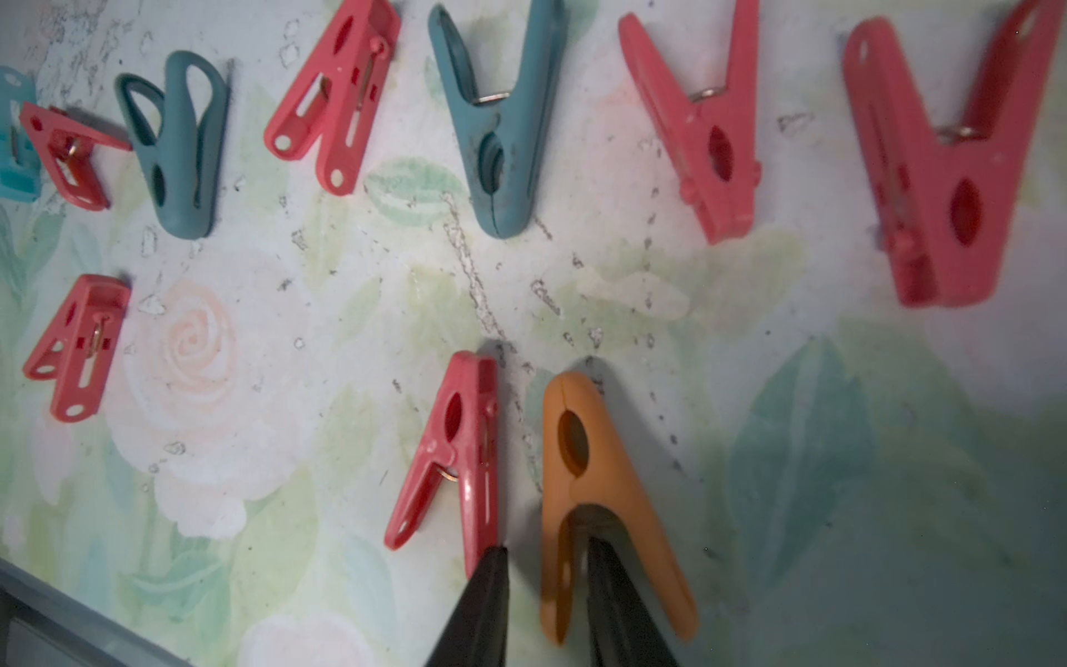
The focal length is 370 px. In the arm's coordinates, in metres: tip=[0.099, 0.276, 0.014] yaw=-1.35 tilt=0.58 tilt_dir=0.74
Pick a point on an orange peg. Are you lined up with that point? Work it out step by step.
Orange peg: pixel (601, 491)
Going straight down, the gripper lands at: (540, 559)
Offset right in the picture ~ 0.017 m
Offset up in the picture ~ 0.020 m
Picture right, in the arm's axes = (cos(yaw), sin(yaw)) = (cos(-1.35), sin(-1.35)) = (0.219, -0.976)
Picture up, in the arm's axes = (-sin(yaw), cos(yaw)) = (0.976, 0.219)
Move = offset right * picture right + offset up * picture up = 0.017 * (0.219, -0.976) + 0.020 * (0.976, 0.219) = (0.023, -0.012) m
New position = tip + move = (0.099, 0.276) + (0.023, -0.012) = (0.122, 0.264) m
Length of the move = sqrt(0.023**2 + (-0.012)**2) = 0.026 m
Lined up (within 0.02 m)? 0.026 >= 0.02, so no
